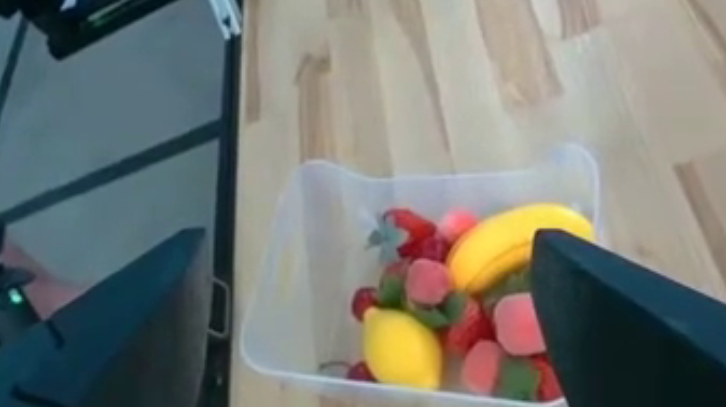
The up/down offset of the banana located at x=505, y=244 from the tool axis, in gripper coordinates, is 0.145 metres down.
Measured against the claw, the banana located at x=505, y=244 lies right.
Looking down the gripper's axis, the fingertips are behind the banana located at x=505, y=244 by 0.266 metres.
